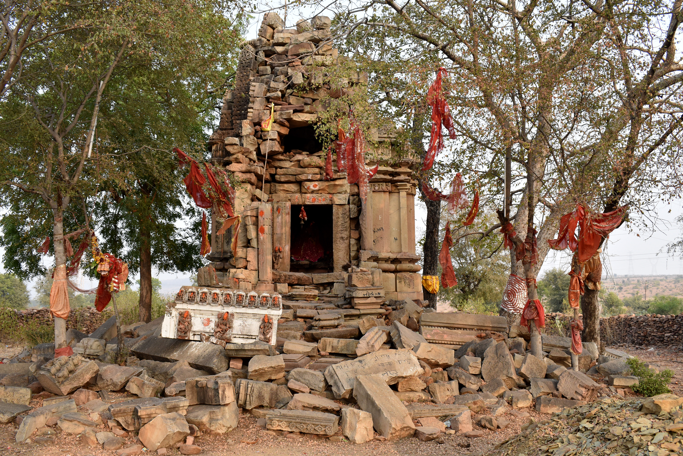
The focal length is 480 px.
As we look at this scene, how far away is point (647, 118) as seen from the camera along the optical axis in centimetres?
939

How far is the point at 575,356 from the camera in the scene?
843 cm

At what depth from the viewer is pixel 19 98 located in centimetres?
989

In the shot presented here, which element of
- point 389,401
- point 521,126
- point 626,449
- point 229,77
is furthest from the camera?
point 229,77

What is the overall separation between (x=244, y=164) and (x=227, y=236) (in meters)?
1.80

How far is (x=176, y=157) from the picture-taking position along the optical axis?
11352 millimetres

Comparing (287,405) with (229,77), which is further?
(229,77)

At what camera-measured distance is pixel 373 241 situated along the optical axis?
1213 cm

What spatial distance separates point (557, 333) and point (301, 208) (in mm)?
8658

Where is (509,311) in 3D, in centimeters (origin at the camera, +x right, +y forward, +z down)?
(313, 902, 156)

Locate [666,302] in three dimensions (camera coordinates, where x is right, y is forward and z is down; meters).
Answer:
(17.96, 26.70, 4.10)

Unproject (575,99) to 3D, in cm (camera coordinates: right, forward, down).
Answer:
(440, 908, -242)

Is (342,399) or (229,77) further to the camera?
(229,77)

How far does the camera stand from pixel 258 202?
1137cm

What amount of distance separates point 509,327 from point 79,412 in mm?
7754

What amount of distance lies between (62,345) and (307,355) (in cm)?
428

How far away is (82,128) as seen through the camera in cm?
1045

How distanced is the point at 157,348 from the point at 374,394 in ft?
13.2

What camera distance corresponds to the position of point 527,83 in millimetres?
8367

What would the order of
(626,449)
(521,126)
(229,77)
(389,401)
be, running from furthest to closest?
(229,77) > (521,126) > (389,401) > (626,449)

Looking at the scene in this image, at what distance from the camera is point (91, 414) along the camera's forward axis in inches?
246

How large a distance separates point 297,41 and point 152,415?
31.3 feet

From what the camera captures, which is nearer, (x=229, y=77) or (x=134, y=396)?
(x=134, y=396)
